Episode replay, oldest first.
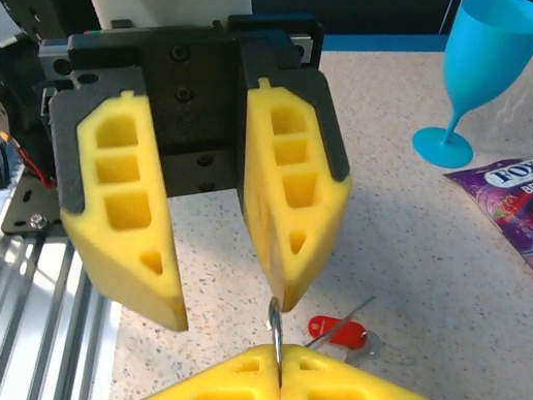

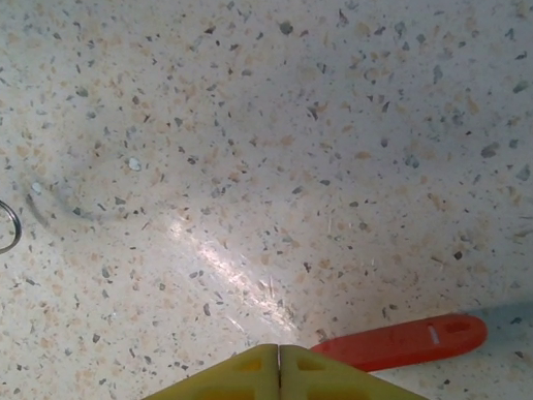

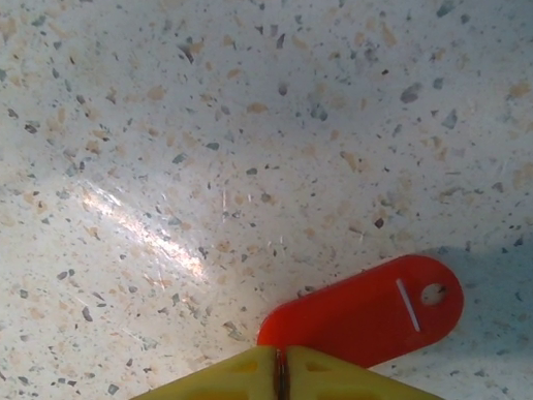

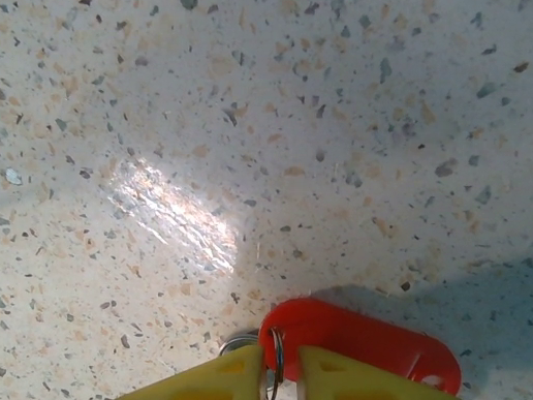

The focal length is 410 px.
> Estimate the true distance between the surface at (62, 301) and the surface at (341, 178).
About 8.2 cm.
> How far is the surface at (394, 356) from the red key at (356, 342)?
About 0.9 cm.
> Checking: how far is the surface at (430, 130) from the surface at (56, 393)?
About 12.7 cm.
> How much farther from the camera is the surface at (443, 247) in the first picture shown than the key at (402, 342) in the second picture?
29.2 cm.
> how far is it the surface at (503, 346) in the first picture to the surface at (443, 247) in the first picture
About 10.4 cm.
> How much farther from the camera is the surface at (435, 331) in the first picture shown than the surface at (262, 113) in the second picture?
21.9 cm.
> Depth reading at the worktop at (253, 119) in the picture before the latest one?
About 8.6 cm.
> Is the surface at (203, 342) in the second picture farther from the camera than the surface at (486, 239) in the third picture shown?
Yes.
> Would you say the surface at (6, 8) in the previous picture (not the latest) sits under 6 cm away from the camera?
No.
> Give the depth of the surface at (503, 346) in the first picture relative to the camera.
About 32.8 cm.
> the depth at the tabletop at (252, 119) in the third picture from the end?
About 11.8 cm.
